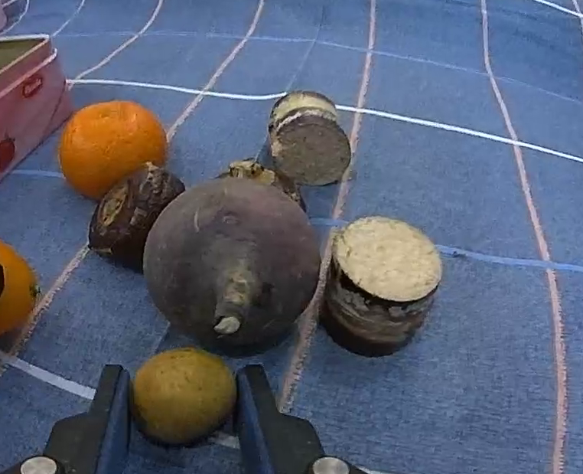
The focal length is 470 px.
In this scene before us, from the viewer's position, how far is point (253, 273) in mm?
111

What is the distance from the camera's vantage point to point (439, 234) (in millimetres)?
179

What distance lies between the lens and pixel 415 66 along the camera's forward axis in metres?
0.293

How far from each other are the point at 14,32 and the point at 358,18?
1.056ft

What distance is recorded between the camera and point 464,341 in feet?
0.470

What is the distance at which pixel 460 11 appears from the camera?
31.4 cm

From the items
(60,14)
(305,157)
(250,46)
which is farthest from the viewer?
(60,14)

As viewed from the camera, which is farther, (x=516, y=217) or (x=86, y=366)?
(x=516, y=217)

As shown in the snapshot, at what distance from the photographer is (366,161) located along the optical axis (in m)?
0.210

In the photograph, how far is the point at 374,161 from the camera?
21.0 cm

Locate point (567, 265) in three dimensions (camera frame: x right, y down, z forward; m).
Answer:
(0.114, 0.010, 0.168)

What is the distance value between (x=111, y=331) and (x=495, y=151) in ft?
0.654

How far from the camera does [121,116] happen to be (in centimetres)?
17.4

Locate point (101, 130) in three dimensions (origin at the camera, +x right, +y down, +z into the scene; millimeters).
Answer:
(-72, -42, 168)

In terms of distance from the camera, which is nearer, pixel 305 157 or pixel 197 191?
pixel 197 191

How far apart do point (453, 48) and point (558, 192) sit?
6.14 inches

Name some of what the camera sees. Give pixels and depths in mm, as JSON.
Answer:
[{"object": "small yellow-green fruit", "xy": [185, 404], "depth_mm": 102}, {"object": "dark round root", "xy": [232, 266], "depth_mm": 109}]

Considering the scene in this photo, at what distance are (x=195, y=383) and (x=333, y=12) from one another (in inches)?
12.08
